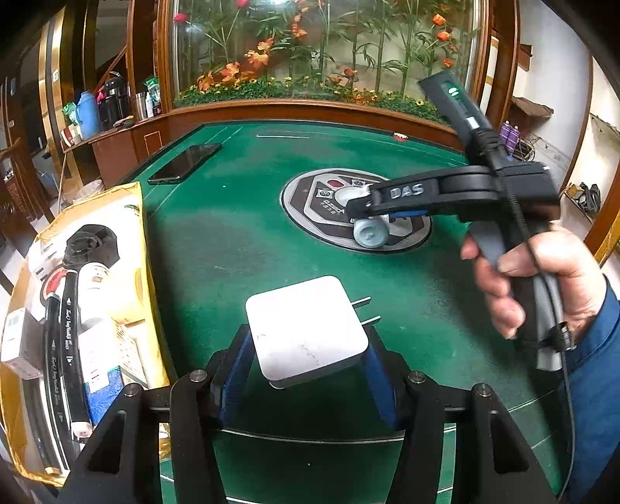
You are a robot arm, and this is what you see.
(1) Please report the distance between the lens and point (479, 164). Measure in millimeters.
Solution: Approx. 103 mm.
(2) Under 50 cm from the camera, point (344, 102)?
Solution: No.
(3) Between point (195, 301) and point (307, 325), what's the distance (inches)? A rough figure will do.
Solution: Approx. 4 in.
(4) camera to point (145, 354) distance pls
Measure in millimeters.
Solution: Approx. 132 mm.
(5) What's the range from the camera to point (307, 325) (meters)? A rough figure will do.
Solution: Approx. 0.11 m.
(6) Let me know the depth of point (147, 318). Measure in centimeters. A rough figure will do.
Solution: Approx. 11 cm.
